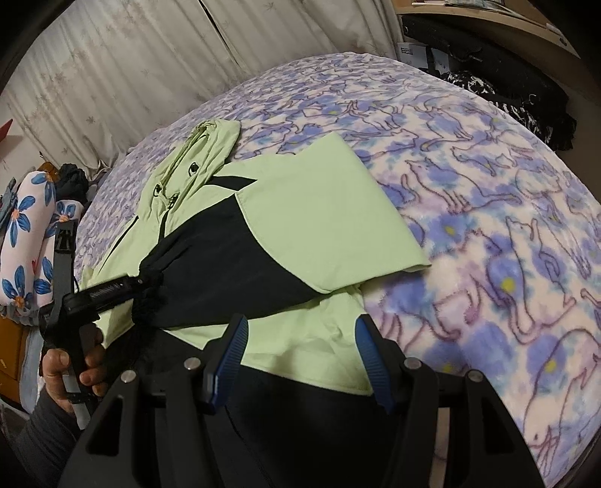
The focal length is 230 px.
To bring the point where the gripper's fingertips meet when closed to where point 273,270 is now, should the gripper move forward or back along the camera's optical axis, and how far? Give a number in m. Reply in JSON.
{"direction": "forward", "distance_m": 0.074}

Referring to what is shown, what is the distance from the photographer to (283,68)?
76.7 cm

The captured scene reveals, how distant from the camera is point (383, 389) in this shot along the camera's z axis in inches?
2.73

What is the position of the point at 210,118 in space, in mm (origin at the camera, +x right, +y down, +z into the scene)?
(-303, -465, 617)

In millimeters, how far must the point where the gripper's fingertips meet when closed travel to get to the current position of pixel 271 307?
63

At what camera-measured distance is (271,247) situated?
0.219m

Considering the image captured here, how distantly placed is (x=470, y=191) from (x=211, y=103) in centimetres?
104.8

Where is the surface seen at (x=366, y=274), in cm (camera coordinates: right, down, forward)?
(4.8, 1.3, 16.6)

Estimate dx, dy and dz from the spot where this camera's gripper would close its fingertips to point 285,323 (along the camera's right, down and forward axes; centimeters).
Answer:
(-1.4, 1.6, 5.2)

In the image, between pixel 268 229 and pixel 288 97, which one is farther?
pixel 288 97

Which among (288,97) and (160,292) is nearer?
(160,292)

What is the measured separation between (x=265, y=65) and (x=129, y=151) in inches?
38.11

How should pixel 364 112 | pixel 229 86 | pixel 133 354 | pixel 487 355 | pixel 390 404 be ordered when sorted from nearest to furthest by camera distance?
pixel 390 404
pixel 487 355
pixel 133 354
pixel 364 112
pixel 229 86

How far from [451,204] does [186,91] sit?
54.71 inches

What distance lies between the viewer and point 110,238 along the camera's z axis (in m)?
0.451

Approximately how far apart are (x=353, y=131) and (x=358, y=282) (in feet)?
0.913

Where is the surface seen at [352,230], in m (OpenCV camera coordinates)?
(0.044, -0.024, 0.191)

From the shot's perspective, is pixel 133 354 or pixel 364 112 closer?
pixel 133 354

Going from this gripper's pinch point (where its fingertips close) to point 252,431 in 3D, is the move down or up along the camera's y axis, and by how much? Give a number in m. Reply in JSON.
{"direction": "down", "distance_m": 0.083}

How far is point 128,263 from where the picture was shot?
0.326 meters

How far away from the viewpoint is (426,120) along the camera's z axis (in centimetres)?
28.4

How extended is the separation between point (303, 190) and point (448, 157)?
0.642 ft

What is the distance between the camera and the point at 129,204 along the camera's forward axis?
50.0 cm

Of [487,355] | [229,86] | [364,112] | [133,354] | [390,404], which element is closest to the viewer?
[390,404]

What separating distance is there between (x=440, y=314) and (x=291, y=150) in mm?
325

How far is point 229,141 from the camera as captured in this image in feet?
1.322

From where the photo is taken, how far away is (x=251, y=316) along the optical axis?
0.624 ft
